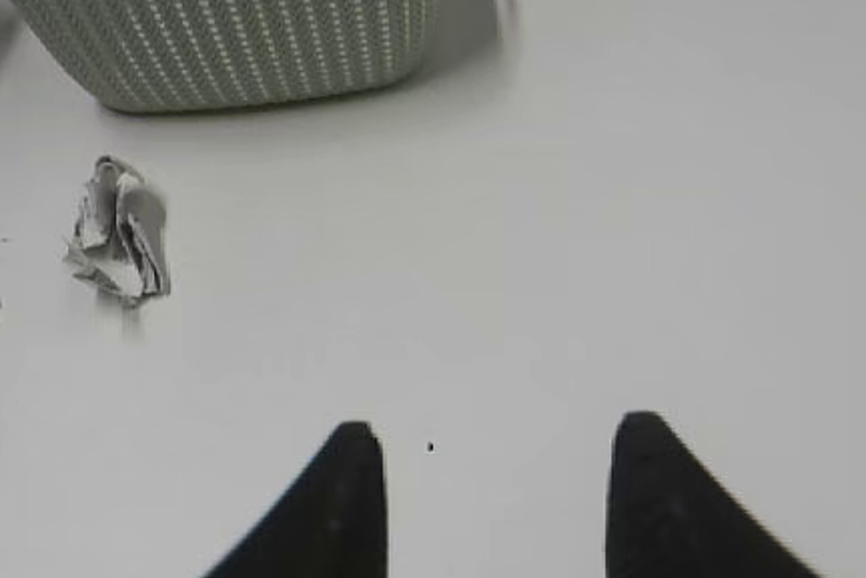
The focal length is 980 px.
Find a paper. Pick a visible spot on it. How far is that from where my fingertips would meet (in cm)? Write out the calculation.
Where the fingertips would meet: pixel (498, 497), depth: about 12.1 cm
Paper: pixel (117, 245), depth: about 43.5 cm
Ahead = object depth - fingertip depth = 43.5 - 12.1 = 31.4 cm
Right of the fingertips: about -17.1 cm
Down from the fingertips: about -4.5 cm
Distance = sqrt(ahead^2 + right^2 + down^2) = sqrt(31.4^2 + (-17.1)^2 + (-4.5)^2) = 36.0 cm
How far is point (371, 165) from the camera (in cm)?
46.2
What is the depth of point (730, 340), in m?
0.39
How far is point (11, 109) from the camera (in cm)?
50.2
